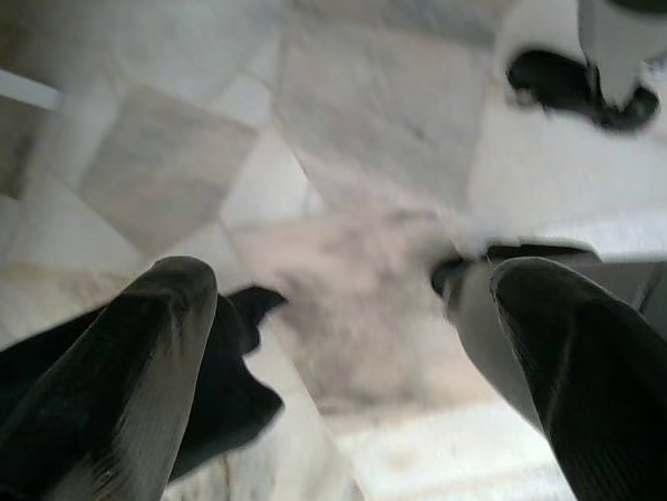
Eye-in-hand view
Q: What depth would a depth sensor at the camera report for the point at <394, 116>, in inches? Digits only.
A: 25.9
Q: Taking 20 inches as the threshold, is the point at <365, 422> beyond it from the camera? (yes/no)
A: Yes.
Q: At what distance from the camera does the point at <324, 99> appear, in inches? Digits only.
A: 26.7
